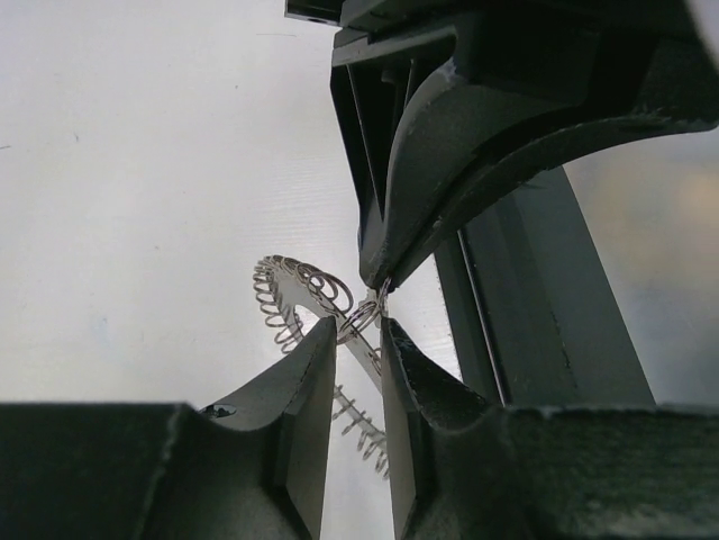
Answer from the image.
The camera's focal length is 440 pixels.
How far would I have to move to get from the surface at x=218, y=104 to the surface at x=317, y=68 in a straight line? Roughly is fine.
Approximately 12 cm.
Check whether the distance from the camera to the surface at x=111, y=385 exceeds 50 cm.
No.
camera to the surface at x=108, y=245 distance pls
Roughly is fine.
Approximately 40 cm.
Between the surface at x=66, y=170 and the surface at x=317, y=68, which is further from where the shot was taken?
The surface at x=317, y=68.
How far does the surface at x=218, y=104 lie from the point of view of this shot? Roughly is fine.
Approximately 48 cm.
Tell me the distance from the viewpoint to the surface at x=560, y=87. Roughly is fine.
Approximately 7 cm.
